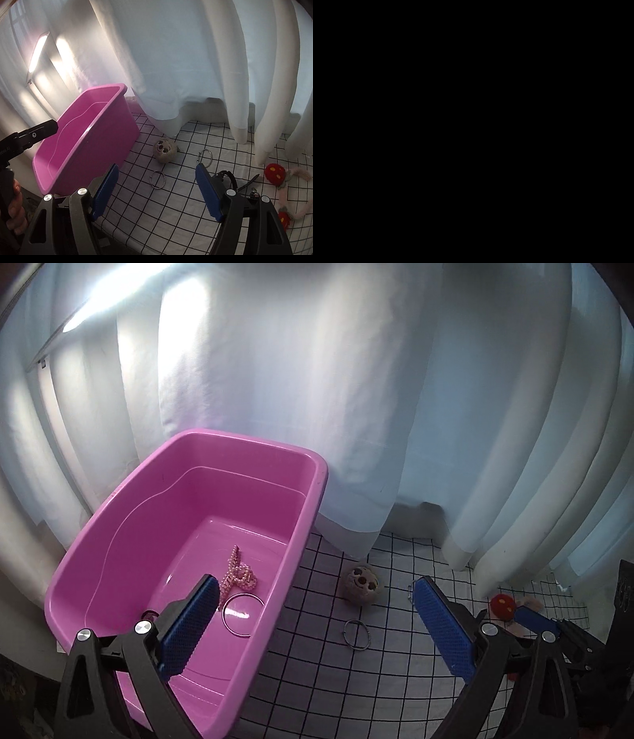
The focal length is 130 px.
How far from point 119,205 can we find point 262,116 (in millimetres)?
433

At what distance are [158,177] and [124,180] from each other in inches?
4.17

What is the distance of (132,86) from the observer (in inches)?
12.64

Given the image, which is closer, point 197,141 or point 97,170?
point 97,170

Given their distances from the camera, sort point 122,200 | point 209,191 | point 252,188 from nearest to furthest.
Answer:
point 209,191 → point 252,188 → point 122,200

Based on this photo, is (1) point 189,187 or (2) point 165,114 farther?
(2) point 165,114

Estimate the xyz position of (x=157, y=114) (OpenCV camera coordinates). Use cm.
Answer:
(0.2, -3.7, 36.7)

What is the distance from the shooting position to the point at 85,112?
1.501 feet

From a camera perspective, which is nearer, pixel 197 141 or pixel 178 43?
pixel 178 43

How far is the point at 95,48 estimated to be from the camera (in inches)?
13.31

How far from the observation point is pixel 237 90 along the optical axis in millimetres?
207

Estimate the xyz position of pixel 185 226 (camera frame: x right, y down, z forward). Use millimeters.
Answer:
(66, 223, 225)

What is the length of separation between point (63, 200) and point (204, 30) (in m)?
0.347

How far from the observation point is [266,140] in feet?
0.648

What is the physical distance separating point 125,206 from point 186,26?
47.7 centimetres

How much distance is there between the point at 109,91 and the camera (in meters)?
0.380

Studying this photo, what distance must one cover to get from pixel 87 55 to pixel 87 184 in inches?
15.72

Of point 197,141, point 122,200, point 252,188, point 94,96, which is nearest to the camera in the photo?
point 252,188

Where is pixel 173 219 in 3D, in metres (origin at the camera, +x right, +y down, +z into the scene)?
(0.040, 0.213, 0.245)

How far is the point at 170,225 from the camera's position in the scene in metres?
0.236

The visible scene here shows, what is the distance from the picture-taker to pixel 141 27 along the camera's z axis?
20.2 cm

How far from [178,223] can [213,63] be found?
1.277ft

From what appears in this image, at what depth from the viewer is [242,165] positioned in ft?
0.893
